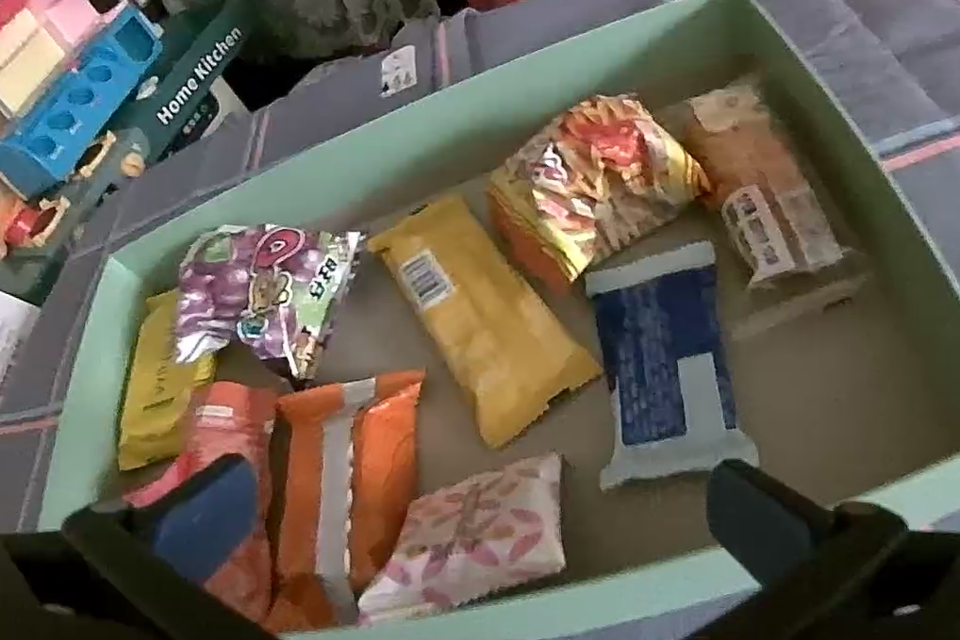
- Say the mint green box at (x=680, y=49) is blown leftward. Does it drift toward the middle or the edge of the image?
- the middle
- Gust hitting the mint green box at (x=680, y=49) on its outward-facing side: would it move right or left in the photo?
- left
